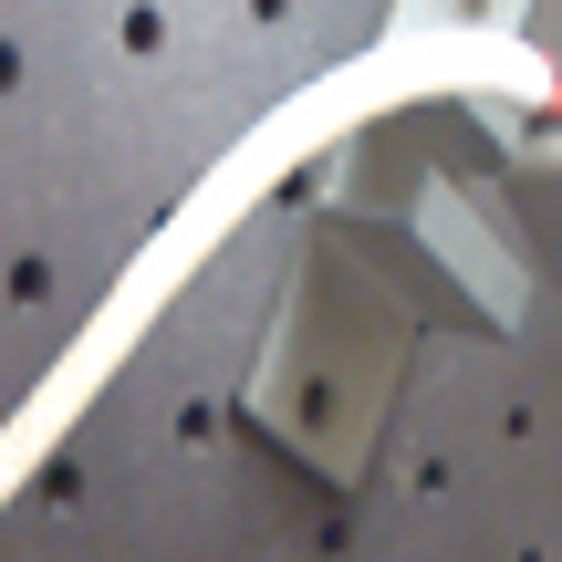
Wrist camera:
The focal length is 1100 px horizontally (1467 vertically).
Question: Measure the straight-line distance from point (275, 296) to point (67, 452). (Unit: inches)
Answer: Close to 1.6 inches.

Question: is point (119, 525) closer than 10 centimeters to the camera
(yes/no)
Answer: No.

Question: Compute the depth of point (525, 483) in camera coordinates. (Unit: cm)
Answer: Close to 22.7 centimeters.

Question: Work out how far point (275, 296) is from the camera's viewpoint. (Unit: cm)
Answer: Around 18.5 centimeters.

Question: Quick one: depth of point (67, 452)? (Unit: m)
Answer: 0.166 meters from the camera.

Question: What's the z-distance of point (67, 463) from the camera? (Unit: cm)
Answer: Close to 17.6 centimeters.

